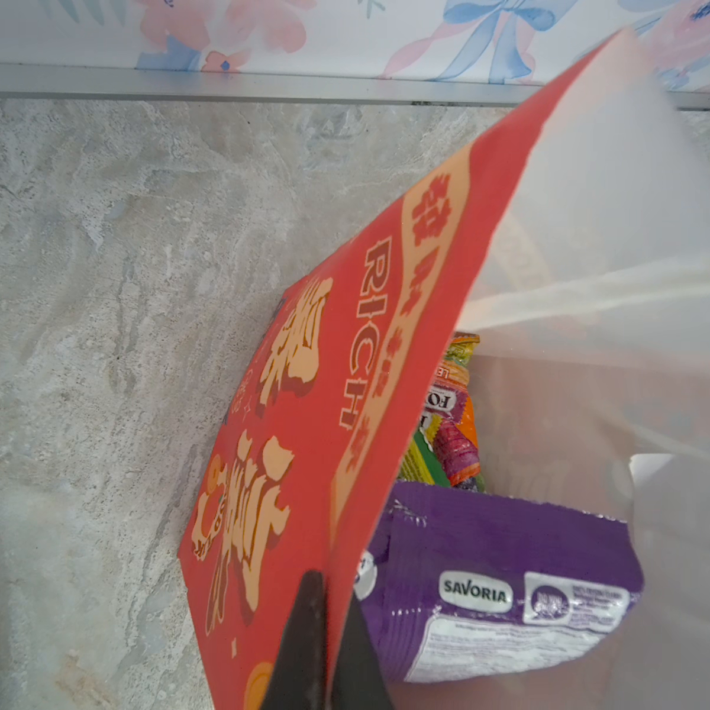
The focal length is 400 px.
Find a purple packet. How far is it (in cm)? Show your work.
Position in the image: (496, 583)
Endpoints: (484, 675), (513, 499)
Span in the image = √((513 − 484)² + (675 − 499)²) = 178 px
Physical span ≈ 6.1 cm
Distance = focal length × physical span ÷ span in the image = 400 × 6.1 ÷ 178 = 13.7 cm
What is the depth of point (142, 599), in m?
0.281
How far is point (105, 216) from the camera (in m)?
0.304
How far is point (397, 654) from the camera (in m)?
0.137
